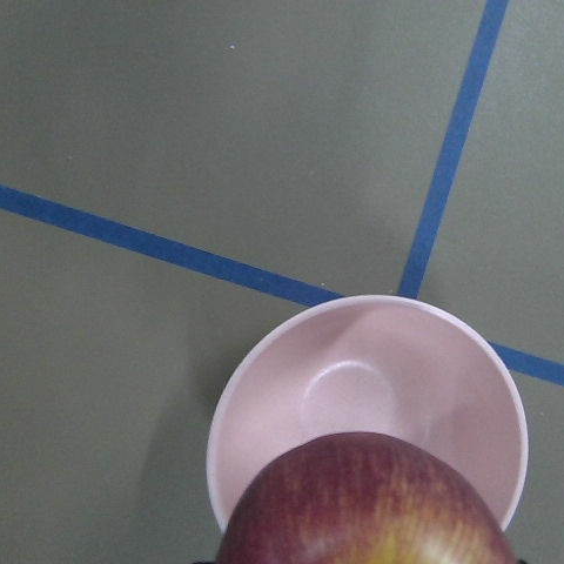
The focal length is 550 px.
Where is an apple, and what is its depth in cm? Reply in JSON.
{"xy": [349, 498], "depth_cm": 14.1}
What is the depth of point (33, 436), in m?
0.248
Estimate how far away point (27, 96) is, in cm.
23.7
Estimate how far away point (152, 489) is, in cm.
25.4
